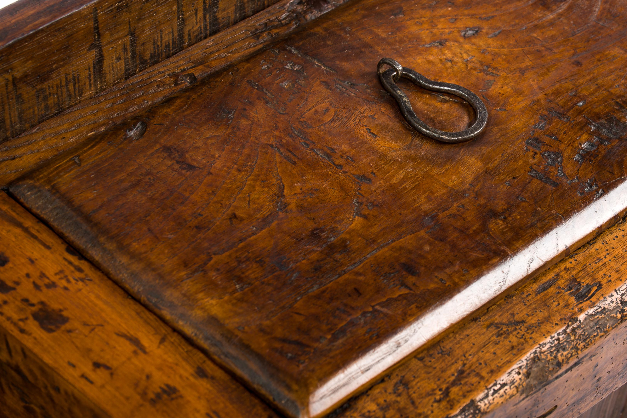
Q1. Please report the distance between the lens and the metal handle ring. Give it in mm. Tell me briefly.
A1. The metal handle ring lies at roughly 691 mm from the camera.

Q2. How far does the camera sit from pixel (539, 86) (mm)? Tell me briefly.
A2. The camera is separated from pixel (539, 86) by 706 mm.

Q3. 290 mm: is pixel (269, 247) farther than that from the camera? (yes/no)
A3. Yes

